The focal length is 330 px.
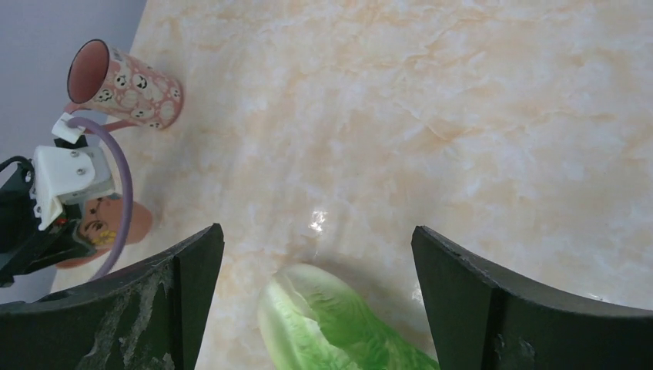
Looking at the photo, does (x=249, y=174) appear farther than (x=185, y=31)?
No

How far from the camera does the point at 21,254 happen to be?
0.295 metres

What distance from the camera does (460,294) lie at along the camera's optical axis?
9.8 centimetres

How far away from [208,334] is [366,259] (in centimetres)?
23.5

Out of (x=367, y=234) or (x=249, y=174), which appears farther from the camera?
(x=249, y=174)

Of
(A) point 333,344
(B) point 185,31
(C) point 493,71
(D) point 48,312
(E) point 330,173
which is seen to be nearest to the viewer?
(D) point 48,312

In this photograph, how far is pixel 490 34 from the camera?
332 mm

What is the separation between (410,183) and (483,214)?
0.243ft

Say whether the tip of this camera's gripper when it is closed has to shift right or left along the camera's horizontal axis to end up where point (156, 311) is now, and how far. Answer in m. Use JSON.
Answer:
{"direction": "left", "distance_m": 0.042}

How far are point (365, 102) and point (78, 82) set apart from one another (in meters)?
0.381

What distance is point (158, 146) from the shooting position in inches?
20.34

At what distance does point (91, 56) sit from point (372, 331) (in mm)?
484

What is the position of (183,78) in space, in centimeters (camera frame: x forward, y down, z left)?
(51.6, -17.0, 22.3)

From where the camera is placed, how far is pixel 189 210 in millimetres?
468

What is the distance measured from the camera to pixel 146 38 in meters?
0.572

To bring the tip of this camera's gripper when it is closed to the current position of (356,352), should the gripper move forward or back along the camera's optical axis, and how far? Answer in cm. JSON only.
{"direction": "forward", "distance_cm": 9.8}

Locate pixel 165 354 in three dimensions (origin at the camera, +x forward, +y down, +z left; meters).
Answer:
(0.094, 0.048, 0.046)

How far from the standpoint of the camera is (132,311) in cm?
7.8

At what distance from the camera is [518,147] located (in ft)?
1.003

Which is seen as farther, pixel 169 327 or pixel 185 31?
pixel 185 31

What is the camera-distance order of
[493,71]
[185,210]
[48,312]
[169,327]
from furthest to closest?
[185,210] → [493,71] → [169,327] → [48,312]

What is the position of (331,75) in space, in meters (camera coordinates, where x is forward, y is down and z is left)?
(0.402, -0.135, -0.006)

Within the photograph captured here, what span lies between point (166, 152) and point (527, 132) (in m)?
0.475

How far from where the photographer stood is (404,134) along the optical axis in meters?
0.353

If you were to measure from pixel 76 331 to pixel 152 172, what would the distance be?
508mm

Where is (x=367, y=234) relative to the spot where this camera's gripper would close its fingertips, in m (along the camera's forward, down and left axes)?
(0.205, 0.030, -0.047)

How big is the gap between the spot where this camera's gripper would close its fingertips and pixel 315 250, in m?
0.233
